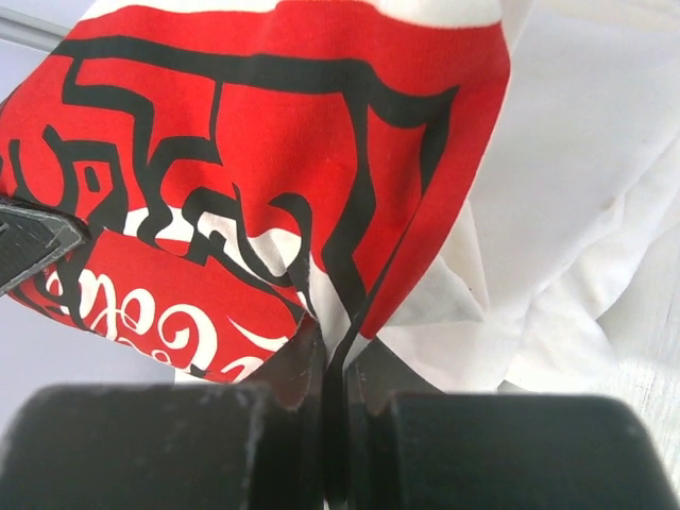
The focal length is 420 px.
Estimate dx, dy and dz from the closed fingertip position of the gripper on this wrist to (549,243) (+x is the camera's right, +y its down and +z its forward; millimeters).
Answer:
(99, -24, 38)

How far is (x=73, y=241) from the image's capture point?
201 millimetres

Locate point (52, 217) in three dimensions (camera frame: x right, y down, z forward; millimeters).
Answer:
(-135, -19, 196)

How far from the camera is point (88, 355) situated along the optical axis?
64.4 cm

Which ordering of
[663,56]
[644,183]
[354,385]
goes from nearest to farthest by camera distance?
[354,385] < [663,56] < [644,183]

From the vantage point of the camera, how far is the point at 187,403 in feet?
0.106

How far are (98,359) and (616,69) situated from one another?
735mm

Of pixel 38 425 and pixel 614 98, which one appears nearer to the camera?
pixel 38 425

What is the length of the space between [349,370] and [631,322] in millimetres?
209

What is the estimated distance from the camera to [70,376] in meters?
0.630

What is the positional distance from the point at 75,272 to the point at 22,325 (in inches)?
18.64

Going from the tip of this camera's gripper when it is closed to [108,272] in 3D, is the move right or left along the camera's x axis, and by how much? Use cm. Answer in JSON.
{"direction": "left", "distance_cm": 11.7}

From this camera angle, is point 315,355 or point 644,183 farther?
point 644,183

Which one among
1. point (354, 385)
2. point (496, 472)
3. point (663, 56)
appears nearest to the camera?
point (496, 472)

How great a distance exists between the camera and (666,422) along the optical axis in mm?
212

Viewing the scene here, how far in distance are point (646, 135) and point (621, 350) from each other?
12.3 cm

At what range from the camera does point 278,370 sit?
0.277 ft

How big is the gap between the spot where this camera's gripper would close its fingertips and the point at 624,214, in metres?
0.140

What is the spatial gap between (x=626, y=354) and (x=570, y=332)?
0.052 metres

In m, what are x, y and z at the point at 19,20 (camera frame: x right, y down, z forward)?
(-0.382, -0.286, 0.502)

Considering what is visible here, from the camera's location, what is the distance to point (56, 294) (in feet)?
0.742

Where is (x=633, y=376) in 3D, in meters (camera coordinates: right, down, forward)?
(0.162, 0.065, 0.221)

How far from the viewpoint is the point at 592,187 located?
173 millimetres

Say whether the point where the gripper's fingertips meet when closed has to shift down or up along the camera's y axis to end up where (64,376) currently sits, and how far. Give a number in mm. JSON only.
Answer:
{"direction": "down", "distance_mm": 164}

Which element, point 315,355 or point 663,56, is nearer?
point 315,355

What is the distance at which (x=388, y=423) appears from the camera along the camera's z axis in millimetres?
35

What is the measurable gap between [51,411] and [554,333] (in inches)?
8.57
